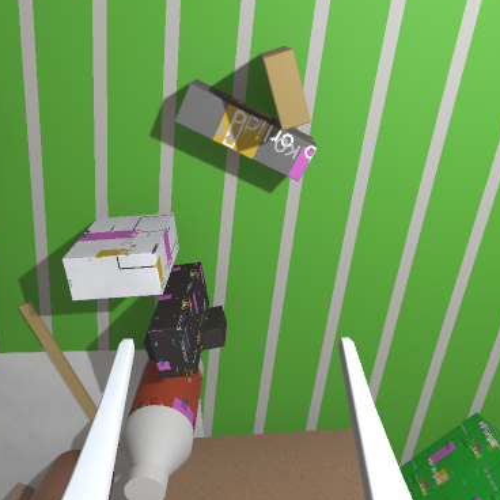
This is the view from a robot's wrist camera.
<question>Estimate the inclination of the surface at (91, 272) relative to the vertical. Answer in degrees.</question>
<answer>90</answer>
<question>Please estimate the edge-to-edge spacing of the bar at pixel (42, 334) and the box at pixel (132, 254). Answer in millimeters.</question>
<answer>91</answer>
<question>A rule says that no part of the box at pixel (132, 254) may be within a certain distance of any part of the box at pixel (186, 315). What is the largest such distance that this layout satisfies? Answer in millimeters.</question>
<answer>16</answer>
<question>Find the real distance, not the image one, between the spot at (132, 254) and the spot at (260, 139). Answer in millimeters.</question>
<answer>124</answer>
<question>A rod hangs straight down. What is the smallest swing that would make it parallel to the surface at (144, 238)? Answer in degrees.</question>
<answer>0</answer>
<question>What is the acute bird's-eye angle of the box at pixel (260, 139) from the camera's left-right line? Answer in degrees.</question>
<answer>26</answer>
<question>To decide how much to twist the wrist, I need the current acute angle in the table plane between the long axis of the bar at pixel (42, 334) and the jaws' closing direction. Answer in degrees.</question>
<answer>69</answer>
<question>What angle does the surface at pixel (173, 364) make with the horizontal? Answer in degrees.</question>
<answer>0</answer>
